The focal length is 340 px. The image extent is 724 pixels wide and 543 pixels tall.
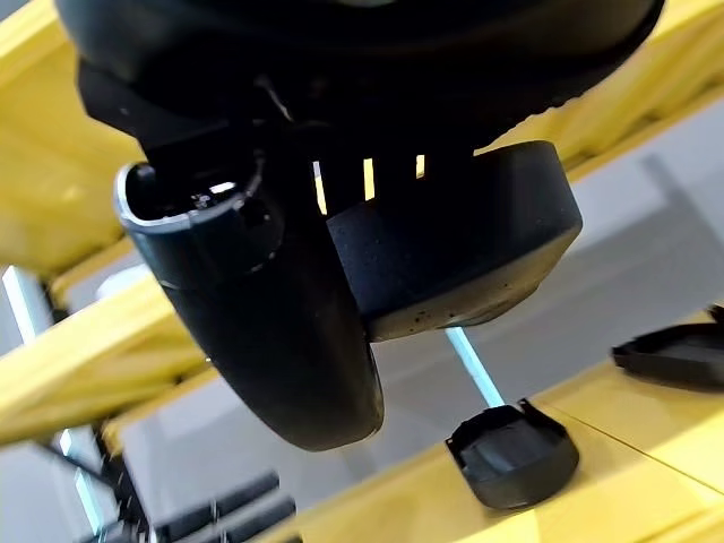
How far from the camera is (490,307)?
0.319ft

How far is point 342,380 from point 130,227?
5.3 centimetres

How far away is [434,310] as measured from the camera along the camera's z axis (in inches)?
3.44

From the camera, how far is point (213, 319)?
0.064 meters

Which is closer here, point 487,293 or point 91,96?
point 91,96

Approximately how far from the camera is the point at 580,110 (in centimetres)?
36.9

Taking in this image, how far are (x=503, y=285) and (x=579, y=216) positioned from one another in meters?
0.026

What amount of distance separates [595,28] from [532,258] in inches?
1.88

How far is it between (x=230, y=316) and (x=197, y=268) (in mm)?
11

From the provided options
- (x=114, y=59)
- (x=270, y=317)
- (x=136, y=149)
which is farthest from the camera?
(x=136, y=149)

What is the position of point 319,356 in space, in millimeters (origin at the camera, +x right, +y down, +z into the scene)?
(-9, 17, 75)

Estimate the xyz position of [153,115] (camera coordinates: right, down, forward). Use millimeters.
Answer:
(-32, -26, 53)

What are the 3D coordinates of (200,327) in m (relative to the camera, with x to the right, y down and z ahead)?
(-0.031, 0.009, 0.066)

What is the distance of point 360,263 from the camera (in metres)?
0.089

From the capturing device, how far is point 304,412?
0.082 metres

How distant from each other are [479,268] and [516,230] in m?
0.013

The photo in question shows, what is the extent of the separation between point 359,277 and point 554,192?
0.174ft

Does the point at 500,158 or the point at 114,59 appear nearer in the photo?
the point at 114,59

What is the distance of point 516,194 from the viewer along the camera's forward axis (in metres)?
0.083

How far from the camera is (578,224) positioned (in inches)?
3.40

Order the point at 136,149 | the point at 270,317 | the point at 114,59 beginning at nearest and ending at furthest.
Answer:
the point at 114,59, the point at 270,317, the point at 136,149

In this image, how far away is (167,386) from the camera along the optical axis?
53.0 centimetres
